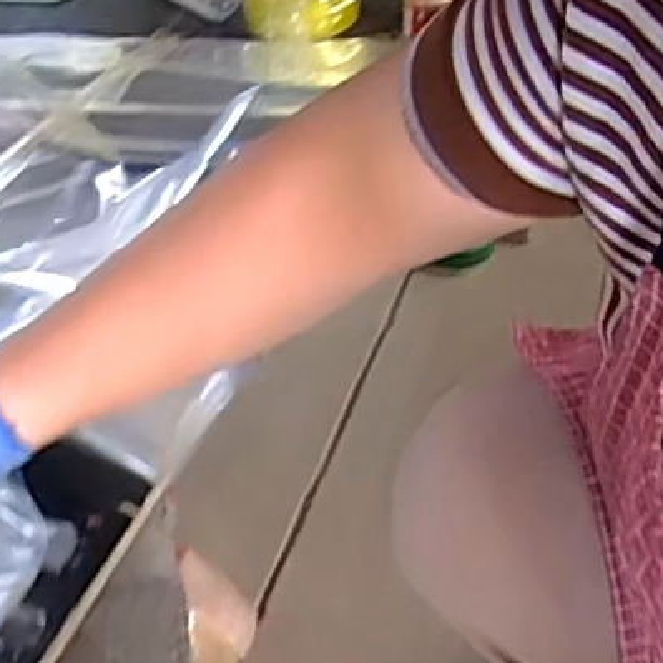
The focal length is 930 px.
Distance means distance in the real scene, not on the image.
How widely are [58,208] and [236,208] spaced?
355 mm

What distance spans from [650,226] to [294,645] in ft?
1.906

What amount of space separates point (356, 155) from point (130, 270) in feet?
0.405

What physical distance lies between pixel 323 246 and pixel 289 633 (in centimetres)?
47.7

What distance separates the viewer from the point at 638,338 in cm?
32.6

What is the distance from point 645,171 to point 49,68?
77.4 centimetres

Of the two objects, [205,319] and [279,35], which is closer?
[205,319]

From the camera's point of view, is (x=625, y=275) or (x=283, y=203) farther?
(x=283, y=203)

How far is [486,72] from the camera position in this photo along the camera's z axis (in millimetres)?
367

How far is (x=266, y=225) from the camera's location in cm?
43.3

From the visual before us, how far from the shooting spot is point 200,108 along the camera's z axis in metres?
0.846

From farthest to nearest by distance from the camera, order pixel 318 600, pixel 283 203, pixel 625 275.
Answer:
pixel 318 600, pixel 283 203, pixel 625 275

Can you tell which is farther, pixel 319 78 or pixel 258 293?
pixel 319 78

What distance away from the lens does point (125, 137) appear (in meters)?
0.818

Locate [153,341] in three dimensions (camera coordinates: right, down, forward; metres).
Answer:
(-0.086, 0.005, 0.447)

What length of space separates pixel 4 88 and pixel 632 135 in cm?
73.5

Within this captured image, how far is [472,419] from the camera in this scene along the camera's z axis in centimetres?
48.5

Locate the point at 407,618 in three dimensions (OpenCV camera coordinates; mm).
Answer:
(60, 235, 812)

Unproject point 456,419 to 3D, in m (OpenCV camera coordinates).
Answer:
(0.061, 0.043, 0.487)

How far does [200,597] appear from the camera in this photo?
659 mm

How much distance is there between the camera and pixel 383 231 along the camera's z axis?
44.4 cm

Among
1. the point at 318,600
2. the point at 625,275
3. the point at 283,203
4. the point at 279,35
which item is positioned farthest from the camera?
the point at 279,35

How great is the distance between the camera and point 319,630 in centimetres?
81.6
